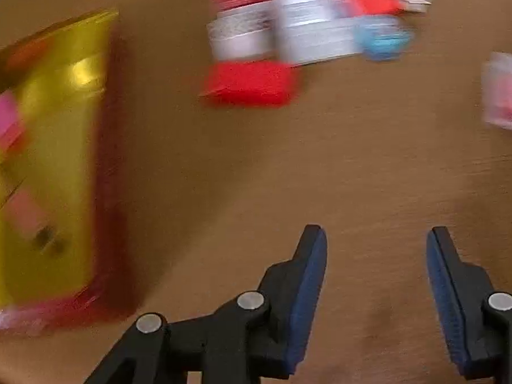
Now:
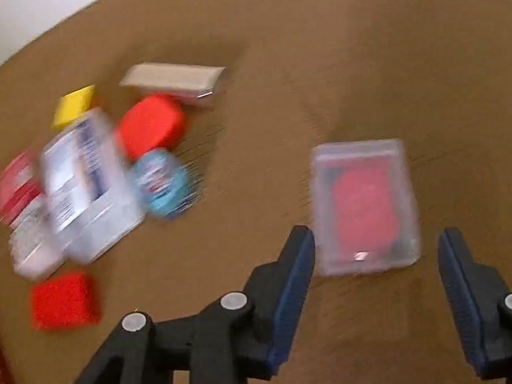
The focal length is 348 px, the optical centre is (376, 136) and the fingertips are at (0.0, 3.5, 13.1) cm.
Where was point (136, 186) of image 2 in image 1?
[365, 28]
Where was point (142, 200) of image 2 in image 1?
[367, 38]
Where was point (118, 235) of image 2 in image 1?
[332, 56]
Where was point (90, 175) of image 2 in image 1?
[334, 5]
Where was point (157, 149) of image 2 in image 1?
[387, 14]
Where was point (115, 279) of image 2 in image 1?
[316, 85]
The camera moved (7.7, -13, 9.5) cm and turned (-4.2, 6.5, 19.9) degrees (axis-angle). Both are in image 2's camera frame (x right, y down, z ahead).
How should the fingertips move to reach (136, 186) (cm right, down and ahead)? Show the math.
In image 1: (365, 28)
Lens distortion: too large to triangulate
Depth by eye ≈ 17.3 cm
Right of the camera ≈ -14.5 cm
Down from the camera ≈ 3.0 cm
From the fingertips = (right, down, depth) - fingertips = (-14.5, 3.0, 17.3) - (0.0, 3.5, 13.1) = (-14.5, -0.5, 4.2) cm
If I closed now, would that point be between the fingertips? no
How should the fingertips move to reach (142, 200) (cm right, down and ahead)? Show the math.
In image 1: (367, 38)
Lens distortion: too large to triangulate
Depth by eye ≈ 17.7 cm
Right of the camera ≈ -14.4 cm
Down from the camera ≈ 3.9 cm
From the fingertips = (right, down, depth) - fingertips = (-14.4, 3.9, 17.7) - (0.0, 3.5, 13.1) = (-14.4, 0.4, 4.6) cm
If I closed now, would that point be between the fingertips? no
